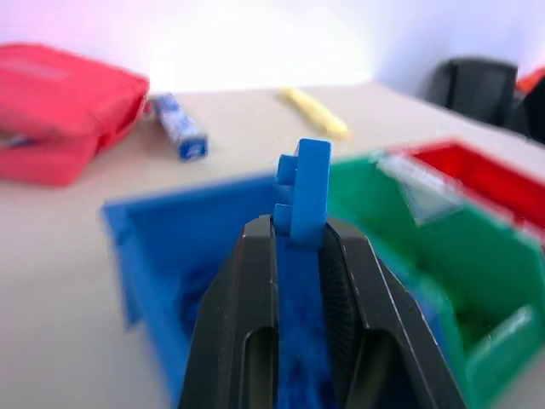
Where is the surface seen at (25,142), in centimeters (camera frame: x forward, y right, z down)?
(31.8, -23.7, -6.0)

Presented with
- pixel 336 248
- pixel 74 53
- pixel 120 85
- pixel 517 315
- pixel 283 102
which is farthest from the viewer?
pixel 283 102

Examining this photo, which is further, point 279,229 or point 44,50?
point 44,50

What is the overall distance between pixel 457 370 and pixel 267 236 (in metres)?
0.139

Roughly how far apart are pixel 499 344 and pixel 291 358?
124 millimetres

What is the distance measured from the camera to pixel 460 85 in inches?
36.50

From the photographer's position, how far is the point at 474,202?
254 mm

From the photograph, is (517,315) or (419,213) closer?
(517,315)

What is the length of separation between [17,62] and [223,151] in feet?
0.833

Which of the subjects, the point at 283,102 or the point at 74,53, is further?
the point at 283,102

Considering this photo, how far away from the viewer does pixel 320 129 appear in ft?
1.804

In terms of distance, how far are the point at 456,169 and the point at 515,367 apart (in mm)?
253

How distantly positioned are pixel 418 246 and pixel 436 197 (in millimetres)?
46

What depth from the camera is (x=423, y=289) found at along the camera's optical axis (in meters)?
0.172

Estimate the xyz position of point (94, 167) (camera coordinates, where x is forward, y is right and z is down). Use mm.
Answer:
(368, -196, -42)

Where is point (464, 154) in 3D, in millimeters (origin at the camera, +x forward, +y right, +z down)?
(380, 220, -58)

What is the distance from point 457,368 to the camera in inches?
6.24

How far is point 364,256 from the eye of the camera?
0.236 feet

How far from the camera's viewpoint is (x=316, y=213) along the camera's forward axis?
93 millimetres

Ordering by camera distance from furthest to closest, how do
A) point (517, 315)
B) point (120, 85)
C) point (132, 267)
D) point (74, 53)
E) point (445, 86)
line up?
point (445, 86), point (74, 53), point (120, 85), point (517, 315), point (132, 267)

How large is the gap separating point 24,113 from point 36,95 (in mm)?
23

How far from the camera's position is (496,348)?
0.194 meters

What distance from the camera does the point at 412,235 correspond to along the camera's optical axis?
0.955 ft
